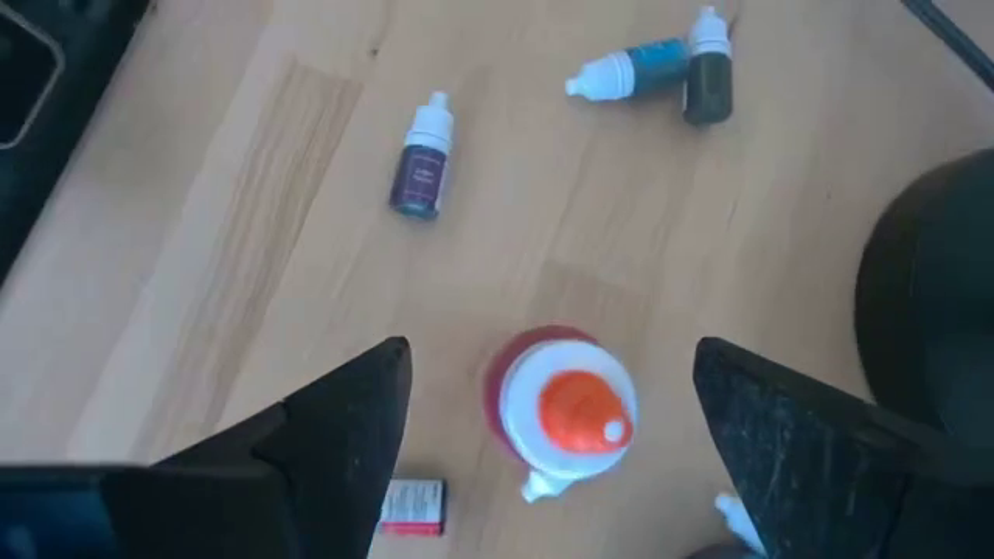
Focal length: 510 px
Question: what is distance of the upright orange food coloring bottle @ (563, 407) to the camera
No need to be exact.
Answer: 9 centimetres

